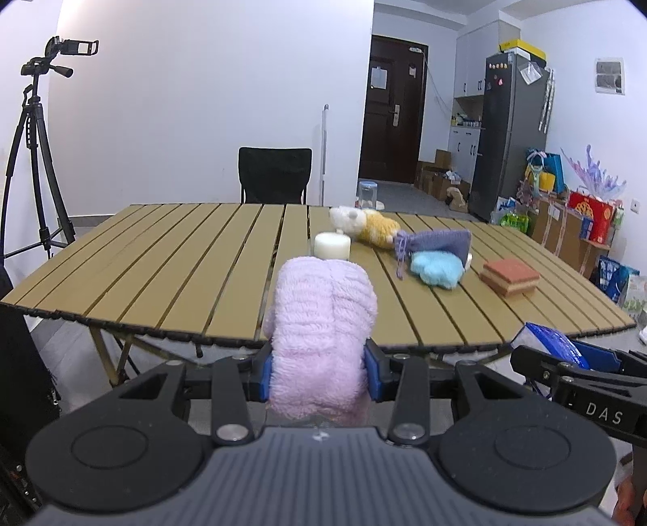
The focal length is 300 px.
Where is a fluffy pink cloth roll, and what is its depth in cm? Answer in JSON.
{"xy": [322, 324], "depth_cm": 12.5}
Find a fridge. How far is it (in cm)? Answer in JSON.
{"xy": [510, 134], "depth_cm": 222.3}
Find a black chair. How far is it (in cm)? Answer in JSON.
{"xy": [275, 174], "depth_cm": 143.5}
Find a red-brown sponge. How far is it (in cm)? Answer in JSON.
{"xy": [510, 276], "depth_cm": 42.3}
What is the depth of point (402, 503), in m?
0.039
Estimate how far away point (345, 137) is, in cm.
180.8
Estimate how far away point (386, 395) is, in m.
0.102
